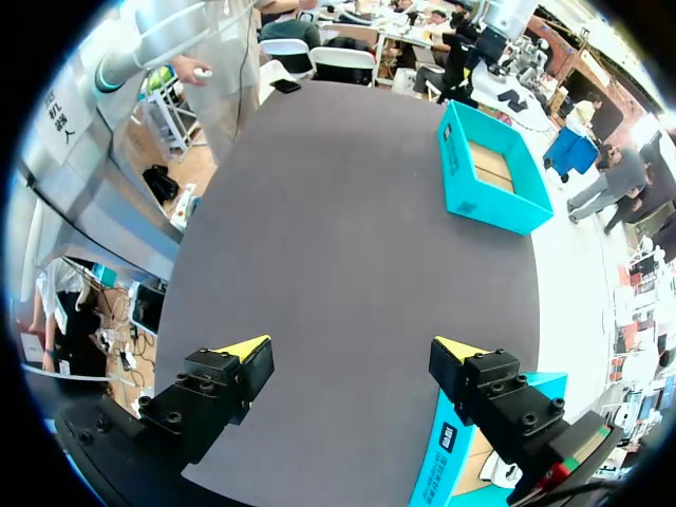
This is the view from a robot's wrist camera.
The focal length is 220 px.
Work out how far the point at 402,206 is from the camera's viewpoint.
Approximately 20.4in.
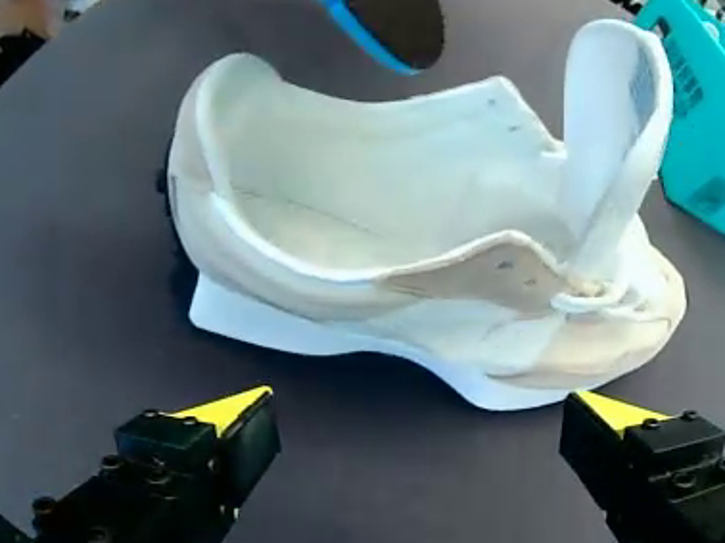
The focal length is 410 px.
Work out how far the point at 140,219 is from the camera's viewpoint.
Approximately 8.4in.
